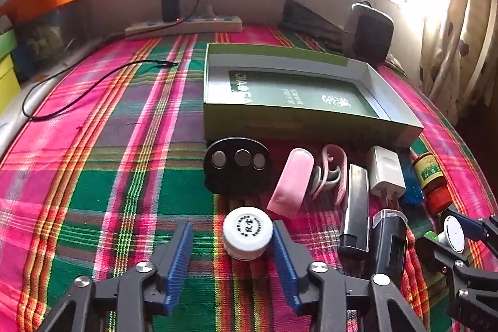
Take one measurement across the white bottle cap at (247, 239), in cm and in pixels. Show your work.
True size ≈ 3.0 cm
Edge pixels: (247, 206), (247, 260)
Size in pixels = 260 − 206 = 54 px
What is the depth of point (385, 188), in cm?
13.8
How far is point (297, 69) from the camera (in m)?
0.263
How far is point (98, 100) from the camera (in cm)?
21.3
